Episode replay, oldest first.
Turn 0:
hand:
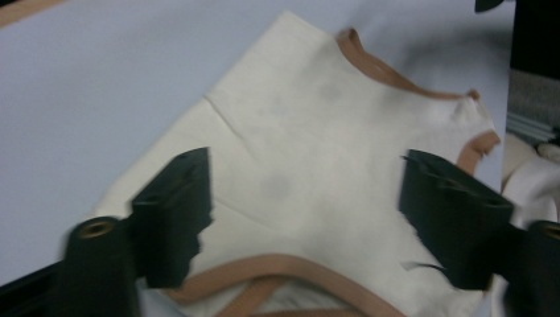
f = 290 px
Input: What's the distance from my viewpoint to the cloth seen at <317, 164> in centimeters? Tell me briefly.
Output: Depth: 21.2 cm.
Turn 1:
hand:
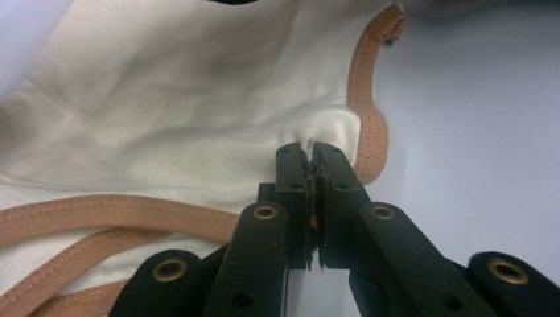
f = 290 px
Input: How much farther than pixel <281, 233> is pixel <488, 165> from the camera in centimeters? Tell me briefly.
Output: by 6.7 cm
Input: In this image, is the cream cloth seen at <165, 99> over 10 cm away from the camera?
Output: Yes.
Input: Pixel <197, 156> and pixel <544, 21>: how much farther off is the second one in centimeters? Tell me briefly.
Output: Just about 2.8 cm.
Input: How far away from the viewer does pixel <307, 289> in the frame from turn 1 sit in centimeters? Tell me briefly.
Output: Somewhere near 11.7 cm.
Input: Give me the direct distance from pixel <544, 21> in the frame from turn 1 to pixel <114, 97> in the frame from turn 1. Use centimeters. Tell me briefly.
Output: ~25.8 cm
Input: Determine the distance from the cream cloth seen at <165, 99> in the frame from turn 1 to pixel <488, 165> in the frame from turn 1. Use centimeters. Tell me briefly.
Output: About 17.3 cm, straight-line.
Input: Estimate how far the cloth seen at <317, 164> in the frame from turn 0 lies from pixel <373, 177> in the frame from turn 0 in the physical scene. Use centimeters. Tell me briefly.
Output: approx 4.1 cm
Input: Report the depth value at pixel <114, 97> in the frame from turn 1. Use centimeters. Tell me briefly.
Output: Roughly 17.3 cm from the viewpoint.
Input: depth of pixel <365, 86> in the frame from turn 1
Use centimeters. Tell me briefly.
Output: 14.6 cm.
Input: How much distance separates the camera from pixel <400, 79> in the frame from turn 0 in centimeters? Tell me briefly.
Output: 27.7 cm from the camera.
